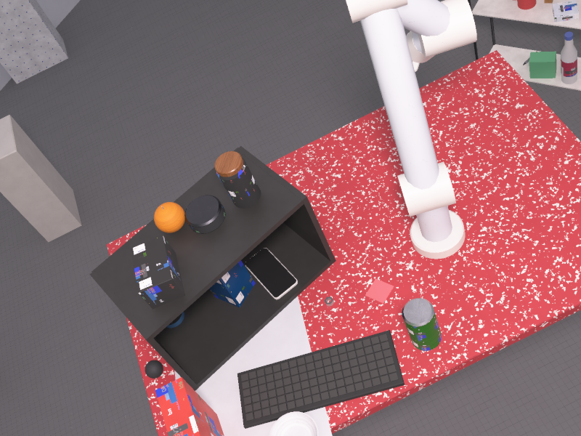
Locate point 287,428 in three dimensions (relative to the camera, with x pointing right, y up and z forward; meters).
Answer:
(-0.007, -0.447, 1.658)

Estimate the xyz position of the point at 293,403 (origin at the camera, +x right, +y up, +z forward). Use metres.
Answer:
(0.007, -0.398, 1.674)

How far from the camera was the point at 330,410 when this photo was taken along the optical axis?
165.9 cm

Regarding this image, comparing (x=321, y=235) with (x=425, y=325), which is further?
(x=321, y=235)

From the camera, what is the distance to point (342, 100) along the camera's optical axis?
3355 mm

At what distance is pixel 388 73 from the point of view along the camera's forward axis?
1.462 meters

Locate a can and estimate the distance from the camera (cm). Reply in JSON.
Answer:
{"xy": [422, 324], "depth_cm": 158.1}

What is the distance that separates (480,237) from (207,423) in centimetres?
74.2

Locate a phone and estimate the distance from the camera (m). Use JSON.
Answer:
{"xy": [271, 273], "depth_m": 1.883}

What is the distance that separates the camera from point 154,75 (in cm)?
382.9

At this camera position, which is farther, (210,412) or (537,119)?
(537,119)

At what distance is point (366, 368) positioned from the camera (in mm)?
1672

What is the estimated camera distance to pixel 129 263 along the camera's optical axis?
1.711 meters

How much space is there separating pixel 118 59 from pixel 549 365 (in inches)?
103.52

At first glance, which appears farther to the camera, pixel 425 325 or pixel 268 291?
pixel 268 291

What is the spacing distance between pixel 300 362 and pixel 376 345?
174 millimetres

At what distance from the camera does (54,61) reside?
161.43 inches

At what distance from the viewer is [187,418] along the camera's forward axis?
151.7 cm

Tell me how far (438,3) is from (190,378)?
3.135ft
